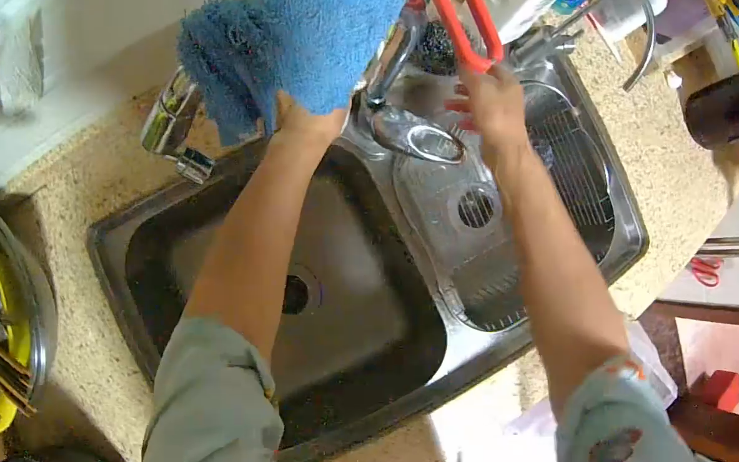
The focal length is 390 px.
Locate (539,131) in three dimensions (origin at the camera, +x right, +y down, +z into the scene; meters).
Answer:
(0.281, -0.160, 0.580)

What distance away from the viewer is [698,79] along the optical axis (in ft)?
1.70

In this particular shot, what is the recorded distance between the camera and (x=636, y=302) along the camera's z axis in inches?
20.16

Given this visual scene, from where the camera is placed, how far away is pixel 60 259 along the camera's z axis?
398mm

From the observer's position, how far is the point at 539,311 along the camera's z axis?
31.9 centimetres

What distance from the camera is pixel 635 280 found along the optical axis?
50.7 centimetres

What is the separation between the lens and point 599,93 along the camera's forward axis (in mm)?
512

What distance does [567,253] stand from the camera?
0.31 m

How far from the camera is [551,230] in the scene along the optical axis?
31.3 centimetres

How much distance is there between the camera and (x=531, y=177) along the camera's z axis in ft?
1.05

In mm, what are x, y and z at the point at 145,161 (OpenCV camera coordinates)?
(-273, -76, 408)
